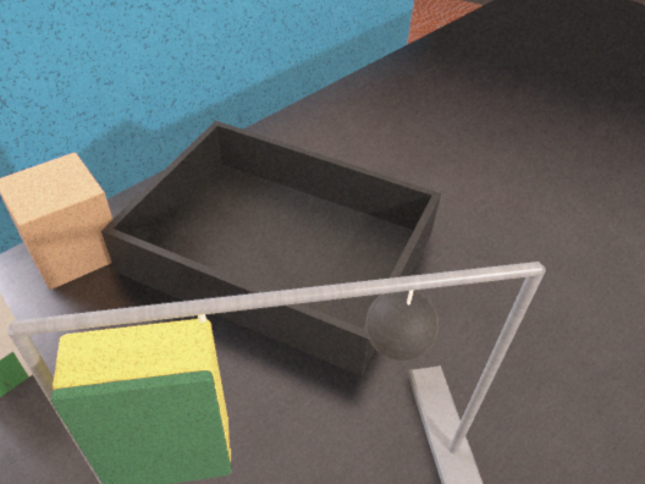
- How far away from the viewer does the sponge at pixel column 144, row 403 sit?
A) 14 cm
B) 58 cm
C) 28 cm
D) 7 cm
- C
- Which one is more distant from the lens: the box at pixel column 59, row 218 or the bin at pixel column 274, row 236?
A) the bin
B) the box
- A
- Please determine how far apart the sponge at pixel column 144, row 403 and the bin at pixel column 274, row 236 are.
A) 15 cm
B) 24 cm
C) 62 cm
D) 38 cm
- D
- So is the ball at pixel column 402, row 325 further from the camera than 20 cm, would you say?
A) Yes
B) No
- A
